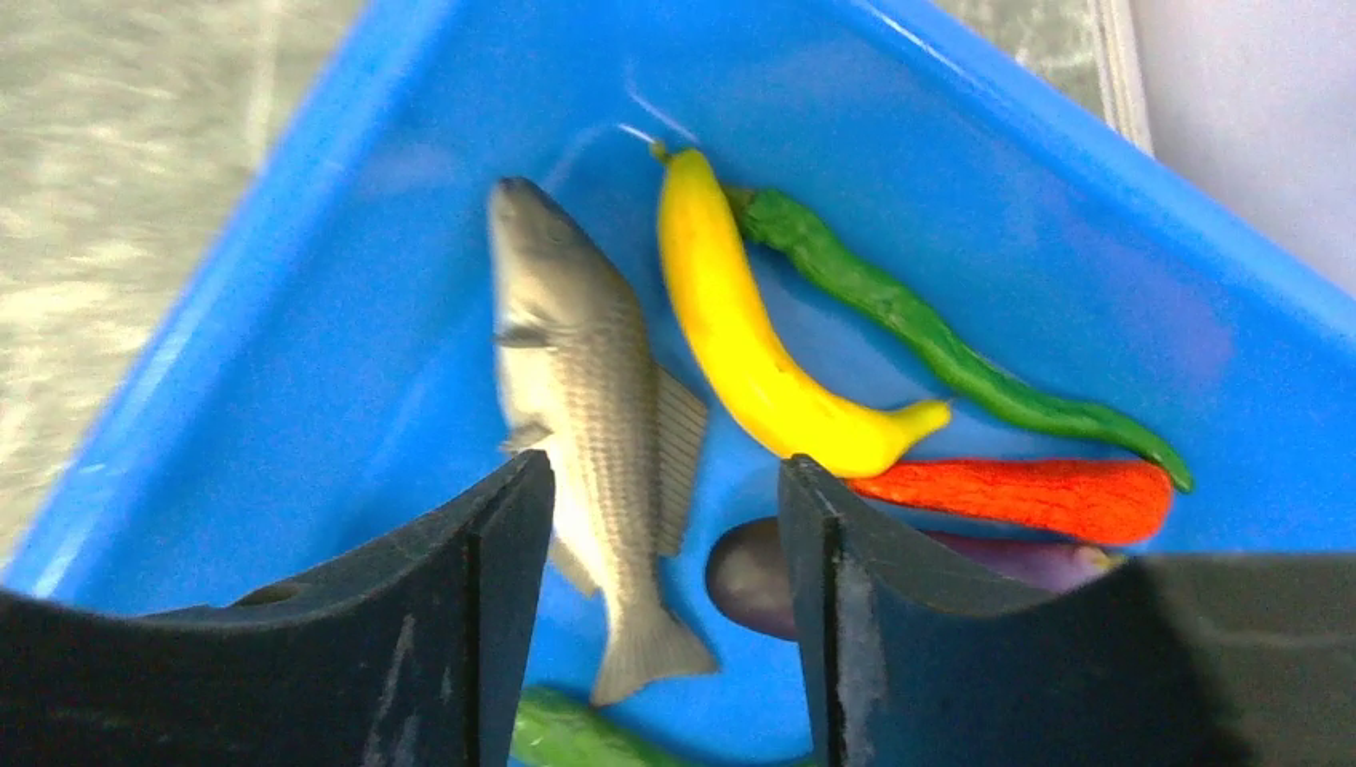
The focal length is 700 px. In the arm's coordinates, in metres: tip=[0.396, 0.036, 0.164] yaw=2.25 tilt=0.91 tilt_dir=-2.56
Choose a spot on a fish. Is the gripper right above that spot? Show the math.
Fish: at (600, 408)
Where the gripper would land: (638, 440)
Gap right in the image ≈ -0.015 m
Gap up in the image ≈ 0.013 m
Image right, in the arm's axes = (cos(yaw), sin(yaw)) = (cos(2.25), sin(2.25)) = (-0.628, 0.778)
Image up, in the arm's axes = (-sin(yaw), cos(yaw)) = (-0.778, -0.628)
Move = gap right · image right + gap up · image up = -0.015 · (-0.628, 0.778) + 0.013 · (-0.778, -0.628) = (-0.001, -0.020) m
Goal = tip + move = (0.396, 0.036) + (-0.001, -0.020) = (0.395, 0.016) m
Length of the move = √((-0.001)² + (-0.020)²) = 0.02002 m
Lined up (within 0.02 m)? 0.02002 ≥ 0.02, so no
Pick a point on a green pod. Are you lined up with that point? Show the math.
Green pod: at (779, 222)
Where the gripper would land: (638, 440)
Gap right in the image ≈ 0.059 m
Gap up in the image ≈ 0.090 m
Image right, in the arm's axes = (cos(yaw), sin(yaw)) = (cos(2.25), sin(2.25)) = (-0.628, 0.778)
Image up, in the arm's axes = (-sin(yaw), cos(yaw)) = (-0.778, -0.628)
Move = gap right · image right + gap up · image up = 0.059 · (-0.628, 0.778) + 0.090 · (-0.778, -0.628) = (-0.107, -0.011) m
Goal = tip + move = (0.396, 0.036) + (-0.107, -0.011) = (0.289, 0.025) m
Length of the move = √((-0.107)² + (-0.011)²) = 0.108 m
Lined up (within 0.02 m)? 0.108 ≥ 0.02, so no
